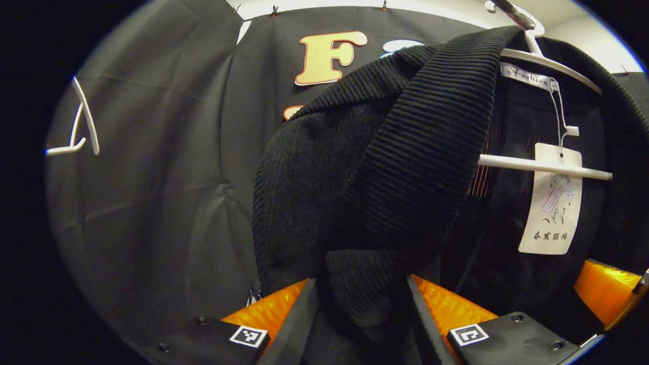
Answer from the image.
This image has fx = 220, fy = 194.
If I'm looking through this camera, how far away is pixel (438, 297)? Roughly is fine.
8cm.

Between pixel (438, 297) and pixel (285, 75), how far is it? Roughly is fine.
85cm.

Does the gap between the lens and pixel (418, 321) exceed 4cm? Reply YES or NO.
YES.

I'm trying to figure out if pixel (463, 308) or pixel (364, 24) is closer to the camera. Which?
Pixel (463, 308).

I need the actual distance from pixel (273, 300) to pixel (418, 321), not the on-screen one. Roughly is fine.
8cm.

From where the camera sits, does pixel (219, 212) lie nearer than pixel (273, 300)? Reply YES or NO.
NO.

